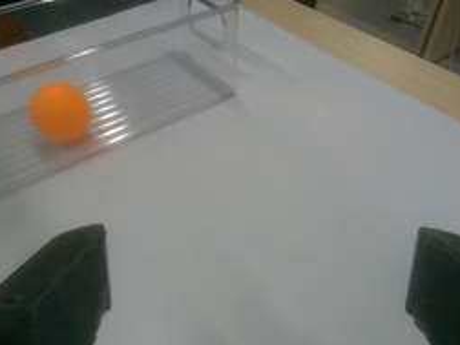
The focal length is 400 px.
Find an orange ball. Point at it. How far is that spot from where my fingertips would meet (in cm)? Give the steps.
Where the fingertips would meet: pixel (253, 242), depth: about 11.2 cm
Orange ball: pixel (59, 110), depth: about 24.7 cm
Ahead = object depth - fingertip depth = 24.7 - 11.2 = 13.5 cm
Right of the fingertips: about -11.0 cm
Down from the fingertips: about -7.4 cm
Straight-line distance = sqrt(ahead^2 + right^2 + down^2) = sqrt(13.5^2 + (-11.0)^2 + (-7.4)^2) = 18.9 cm
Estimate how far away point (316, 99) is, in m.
0.321
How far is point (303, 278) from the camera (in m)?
0.216
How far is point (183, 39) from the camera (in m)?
0.264
